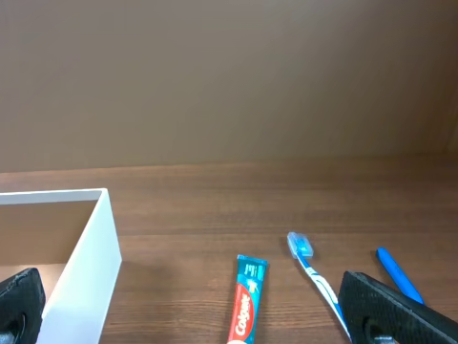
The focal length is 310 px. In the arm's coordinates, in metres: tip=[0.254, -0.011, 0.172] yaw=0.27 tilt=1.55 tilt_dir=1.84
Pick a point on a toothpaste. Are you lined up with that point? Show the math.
Toothpaste: pixel (245, 301)
Spot straight below the gripper: below the image
Offset right in the image ≈ 0.036 m
Offset up in the image ≈ 0.142 m
Image right, in the arm's axes = (cos(yaw), sin(yaw)) = (cos(0.27), sin(0.27)) = (0.964, 0.267)
Image up, in the arm's axes = (-sin(yaw), cos(yaw)) = (-0.267, 0.964)
Move = offset right * image right + offset up * image up = 0.036 * (0.964, 0.267) + 0.142 * (-0.267, 0.964) = (-0.003, 0.146) m
New position = tip + move = (0.254, -0.011) + (-0.003, 0.146) = (0.251, 0.135) m
Distance to move = sqrt((-0.003)^2 + 0.146^2) = 0.146 m
Lined up (within 0.02 m)? 0.146 >= 0.02, so no
